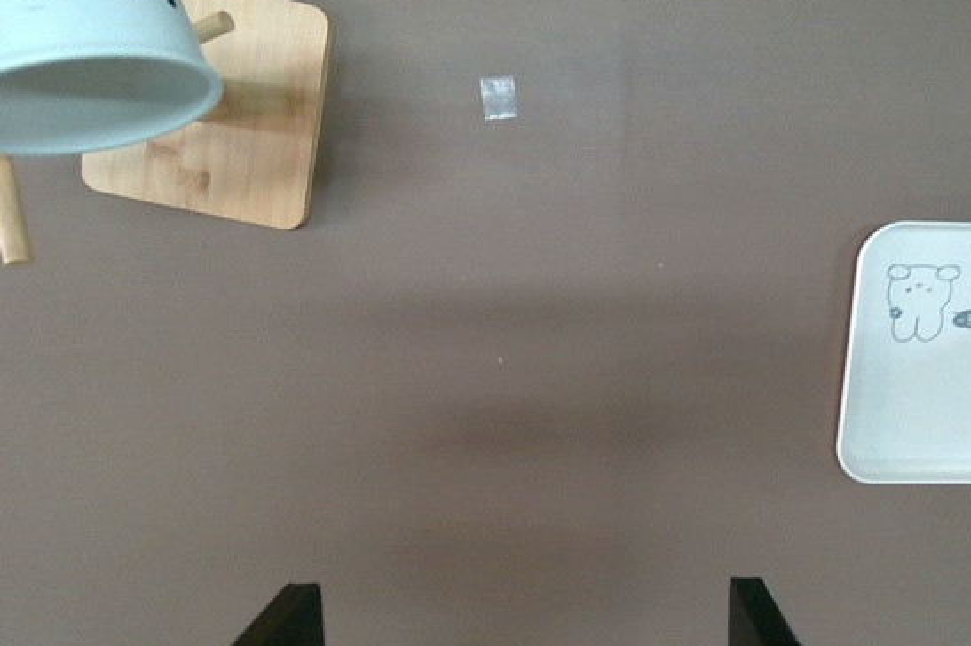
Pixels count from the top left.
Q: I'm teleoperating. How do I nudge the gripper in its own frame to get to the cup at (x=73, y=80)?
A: Move the gripper 19.9 centimetres left, 15.8 centimetres up and 13.5 centimetres forward.
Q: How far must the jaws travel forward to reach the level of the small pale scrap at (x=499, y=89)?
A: 35.6 centimetres forward.
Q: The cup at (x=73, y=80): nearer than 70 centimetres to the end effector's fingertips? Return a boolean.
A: true
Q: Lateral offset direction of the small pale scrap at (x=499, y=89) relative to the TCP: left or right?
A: Easy: left.
